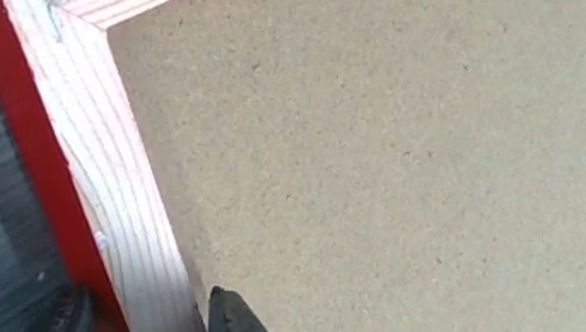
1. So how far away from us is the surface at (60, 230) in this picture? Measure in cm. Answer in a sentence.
The surface at (60, 230) lies at roughly 13.5 centimeters from the camera.
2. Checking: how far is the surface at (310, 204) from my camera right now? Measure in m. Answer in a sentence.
Looking through the camera, the surface at (310, 204) is about 0.174 meters away.
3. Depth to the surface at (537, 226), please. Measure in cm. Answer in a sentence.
The surface at (537, 226) is at a depth of 24.5 centimeters.
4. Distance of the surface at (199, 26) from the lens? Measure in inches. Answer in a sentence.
Looking through the camera, the surface at (199, 26) is about 5.7 inches away.
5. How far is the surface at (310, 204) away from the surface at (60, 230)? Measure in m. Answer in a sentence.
From the surface at (310, 204) to the surface at (60, 230) it is 0.061 meters.
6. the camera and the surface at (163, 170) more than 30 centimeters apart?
no
